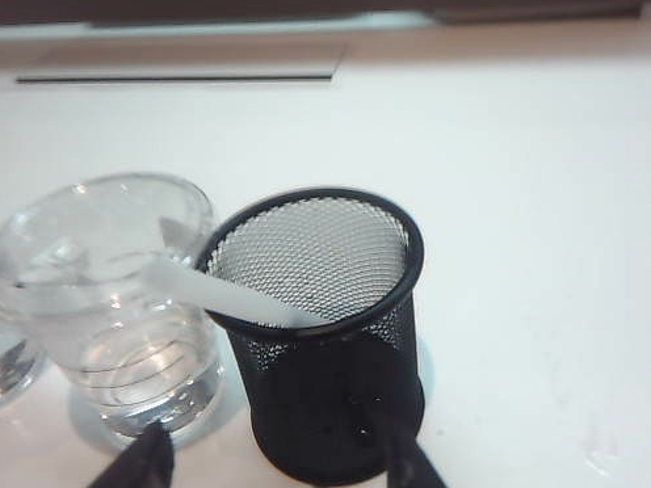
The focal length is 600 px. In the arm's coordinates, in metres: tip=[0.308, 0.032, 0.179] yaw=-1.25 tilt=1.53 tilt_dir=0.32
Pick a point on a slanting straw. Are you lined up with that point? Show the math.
Slanting straw: at (227, 291)
Spot straight below the gripper: below the picture
Offset right in the picture ≈ -0.040 m
Offset up in the picture ≈ 0.109 m
Picture right, in the arm's axes = (cos(yaw), sin(yaw)) = (cos(-1.25), sin(-1.25)) = (0.315, -0.949)
Picture up, in the arm's axes = (-sin(yaw), cos(yaw)) = (0.949, 0.315)
Move = offset right × picture right + offset up × picture up = -0.040 × (0.315, -0.949) + 0.109 × (0.949, 0.315) = (0.091, 0.072) m
New position = tip + move = (0.308, 0.032) + (0.091, 0.072) = (0.399, 0.104) m
Distance to move = √(0.091² + 0.072²) = 0.116 m
Lined up (within 0.02 m)? 0.116 ≥ 0.02, so no
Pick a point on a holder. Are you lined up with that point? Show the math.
Holder: at (324, 348)
Spot straight below the gripper: below the picture
Offset right in the picture ≈ -0.004 m
Offset up in the picture ≈ 0.092 m
Picture right, in the arm's axes = (cos(yaw), sin(yaw)) = (cos(-1.25), sin(-1.25)) = (0.315, -0.949)
Picture up, in the arm's axes = (-sin(yaw), cos(yaw)) = (0.949, 0.315)
Move = offset right × picture right + offset up × picture up = -0.004 × (0.315, -0.949) + 0.092 × (0.949, 0.315) = (0.086, 0.033) m
New position = tip + move = (0.308, 0.032) + (0.086, 0.033) = (0.394, 0.065) m
Distance to move = √(0.086² + 0.033²) = 0.092 m
Lined up (within 0.02 m)? 0.092 ≥ 0.02, so no
